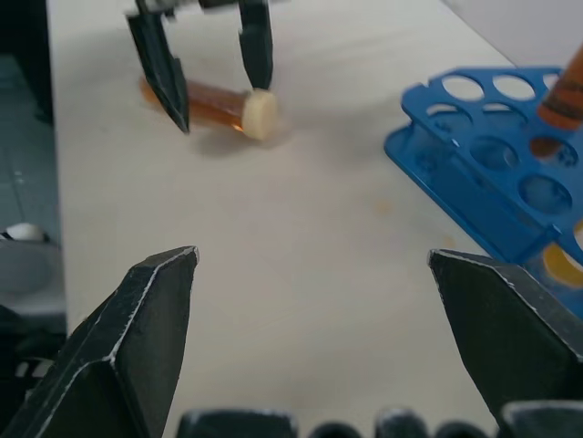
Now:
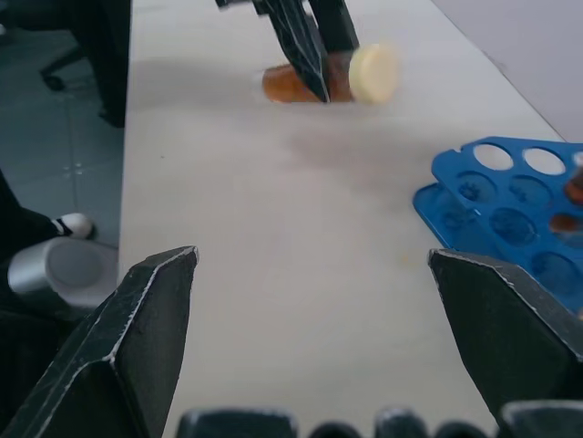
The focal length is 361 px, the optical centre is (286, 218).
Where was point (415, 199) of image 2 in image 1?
[387, 145]
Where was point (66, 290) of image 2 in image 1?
[12, 298]
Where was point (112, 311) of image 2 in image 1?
on the gripper
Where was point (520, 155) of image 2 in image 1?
[490, 83]
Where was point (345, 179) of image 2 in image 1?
[310, 133]
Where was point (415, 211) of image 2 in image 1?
[388, 157]
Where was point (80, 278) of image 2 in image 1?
[28, 284]
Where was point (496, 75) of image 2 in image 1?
[448, 19]
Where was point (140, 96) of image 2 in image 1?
[69, 68]
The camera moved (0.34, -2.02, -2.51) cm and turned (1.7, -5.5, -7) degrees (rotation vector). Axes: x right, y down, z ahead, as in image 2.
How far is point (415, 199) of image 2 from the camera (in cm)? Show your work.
In image 1: (387, 145)
Lens distortion: small
Without the rotation = (387, 145) rotated by (-1.7, 5.5, 7) degrees = (433, 169)
Disparity in y = 169 - 199 = -30 px
Pixels from centre = 169 - 218 = -49 px
Depth = (focal length * move down - pixels from centre * move ahead) / disparity = (361 * (-2.02) - (-49) * (-2.51)) / (-30) = (-729.22 - 122.99) / (-30) = -852.21 / (-30) = 28.4 cm
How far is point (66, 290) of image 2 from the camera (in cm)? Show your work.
In image 1: (12, 298)
Lens distortion: small
Without the rotation = (12, 298) rotated by (-1.7, 5.5, 7) degrees = (54, 274)
Disparity in y = 274 - 290 = -16 px
Pixels from centre = 274 - 218 = 56 px
Depth = (focal length * move down - pixels from centre * move ahead) / disparity = (361 * (-2.02) - 56 * (-2.51)) / (-16) = (-729.22 - (-140.56)) / (-16) = -588.66 / (-16) = 36.8 cm
